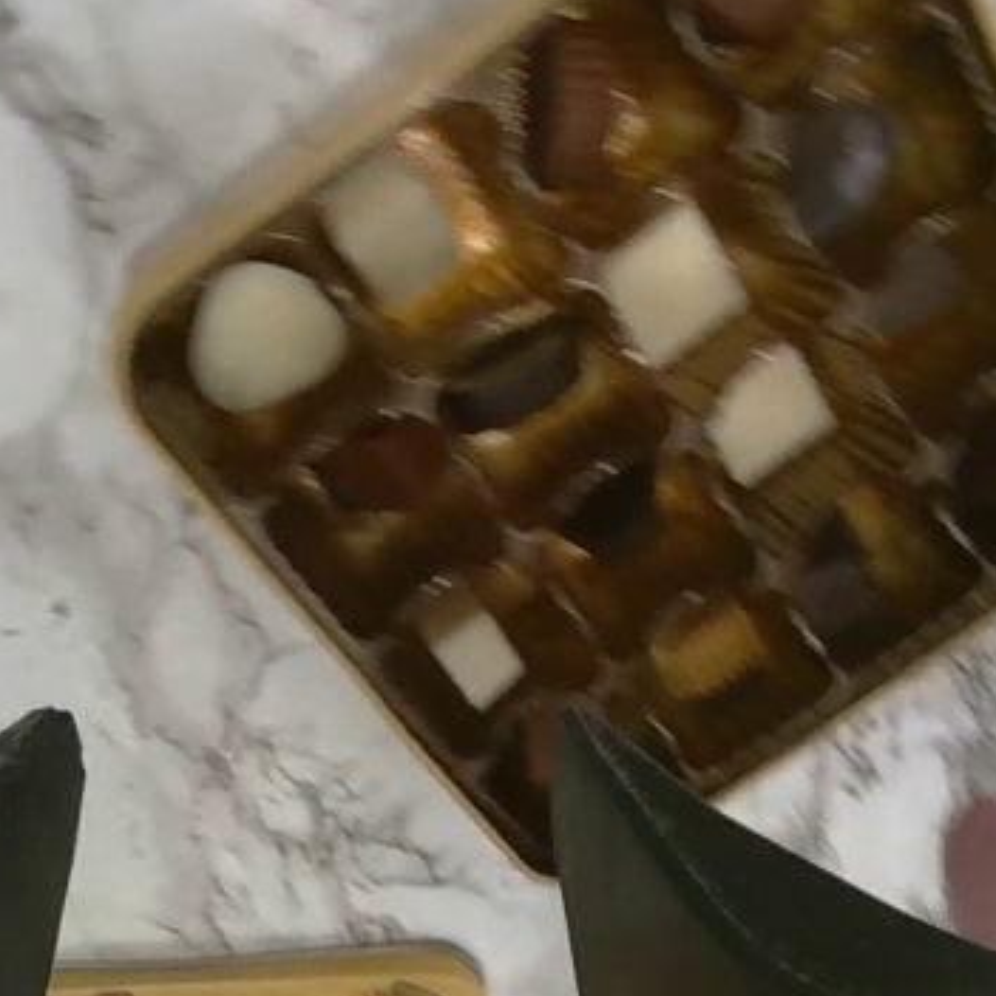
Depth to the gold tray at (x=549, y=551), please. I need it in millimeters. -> Close to 292 millimeters.
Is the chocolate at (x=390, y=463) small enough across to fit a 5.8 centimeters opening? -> Yes
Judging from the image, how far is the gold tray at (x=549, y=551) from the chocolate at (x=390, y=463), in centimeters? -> I get 4.7 centimeters.
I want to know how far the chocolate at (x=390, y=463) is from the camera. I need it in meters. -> It's about 0.270 meters away.
